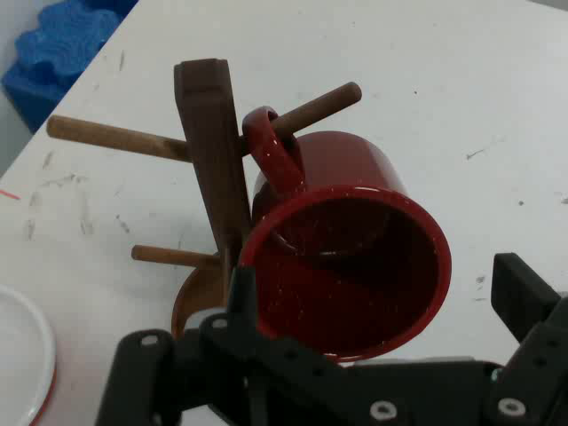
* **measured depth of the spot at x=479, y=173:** 580 mm
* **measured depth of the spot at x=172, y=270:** 516 mm
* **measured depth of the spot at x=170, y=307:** 495 mm
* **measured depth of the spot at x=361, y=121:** 614 mm
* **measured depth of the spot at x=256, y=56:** 661 mm
